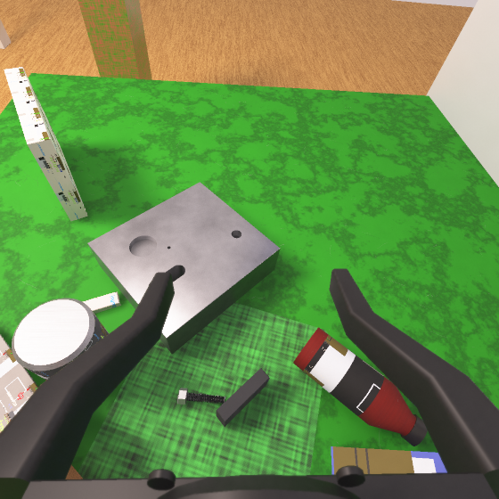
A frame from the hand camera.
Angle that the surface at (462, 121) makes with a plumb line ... 0°
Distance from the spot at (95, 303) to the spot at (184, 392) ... 18 cm
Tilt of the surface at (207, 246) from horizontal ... 0°
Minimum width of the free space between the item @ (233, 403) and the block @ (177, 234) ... 9 cm
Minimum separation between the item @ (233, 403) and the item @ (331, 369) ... 4 cm
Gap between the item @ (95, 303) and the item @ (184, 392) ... 15 cm
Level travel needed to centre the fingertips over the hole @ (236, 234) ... 22 cm
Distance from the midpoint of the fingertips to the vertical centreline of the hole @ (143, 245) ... 23 cm
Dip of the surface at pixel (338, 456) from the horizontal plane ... 34°
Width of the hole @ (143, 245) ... 4 cm
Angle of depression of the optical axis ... 53°
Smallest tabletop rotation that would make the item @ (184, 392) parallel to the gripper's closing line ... 4°
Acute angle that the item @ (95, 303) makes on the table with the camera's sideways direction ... 23°
